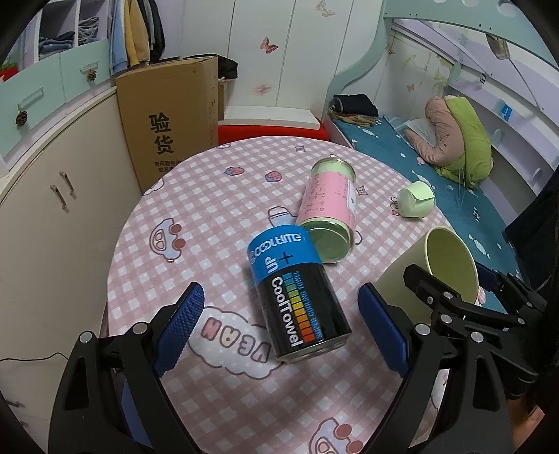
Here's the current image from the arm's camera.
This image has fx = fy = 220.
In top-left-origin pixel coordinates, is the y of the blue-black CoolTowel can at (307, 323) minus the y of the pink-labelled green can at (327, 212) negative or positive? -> positive
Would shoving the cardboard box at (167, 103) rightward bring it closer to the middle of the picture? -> yes
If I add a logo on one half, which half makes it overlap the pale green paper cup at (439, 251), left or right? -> right
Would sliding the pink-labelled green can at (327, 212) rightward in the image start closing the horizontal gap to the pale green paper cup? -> yes
